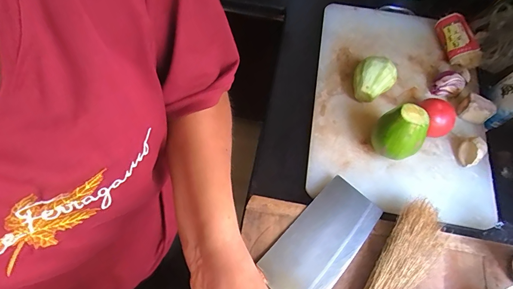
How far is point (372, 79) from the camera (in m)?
0.632
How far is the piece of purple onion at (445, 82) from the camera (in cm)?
69.1
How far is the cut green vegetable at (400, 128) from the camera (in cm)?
58.8
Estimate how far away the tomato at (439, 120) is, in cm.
64.5
